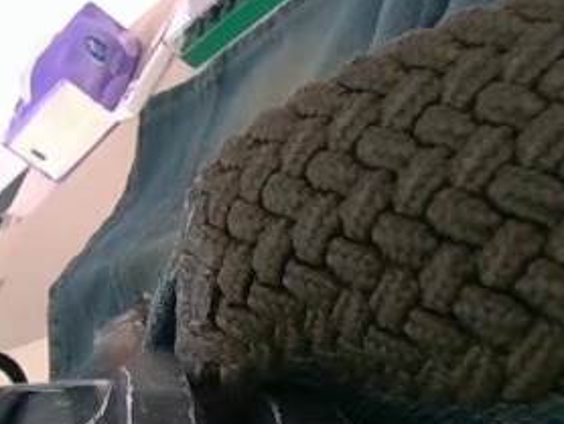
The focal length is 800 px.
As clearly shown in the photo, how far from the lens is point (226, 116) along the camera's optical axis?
46.9 cm

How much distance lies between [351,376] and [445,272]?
0.015 meters

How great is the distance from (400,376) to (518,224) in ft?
0.058

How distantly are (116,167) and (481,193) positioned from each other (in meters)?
0.555

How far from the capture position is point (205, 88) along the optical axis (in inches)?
20.12

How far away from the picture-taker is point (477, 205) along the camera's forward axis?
0.232ft

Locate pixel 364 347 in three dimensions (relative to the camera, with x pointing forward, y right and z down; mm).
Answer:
(75, 7, 13)

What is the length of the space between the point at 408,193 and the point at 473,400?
2.0cm

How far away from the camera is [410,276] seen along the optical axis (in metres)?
0.072

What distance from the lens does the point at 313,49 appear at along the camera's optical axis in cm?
41.9

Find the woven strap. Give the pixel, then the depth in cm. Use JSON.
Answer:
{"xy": [483, 185], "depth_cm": 7.1}

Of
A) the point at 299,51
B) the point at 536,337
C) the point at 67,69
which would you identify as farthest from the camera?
the point at 67,69

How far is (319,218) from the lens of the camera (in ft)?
0.253

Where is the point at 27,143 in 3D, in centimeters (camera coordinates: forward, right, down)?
(68.0, -22.3, -6.1)

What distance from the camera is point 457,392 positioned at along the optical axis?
0.242ft

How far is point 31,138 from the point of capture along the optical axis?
2.225 feet

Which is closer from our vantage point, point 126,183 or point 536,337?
point 536,337

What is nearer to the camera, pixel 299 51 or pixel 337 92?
pixel 337 92
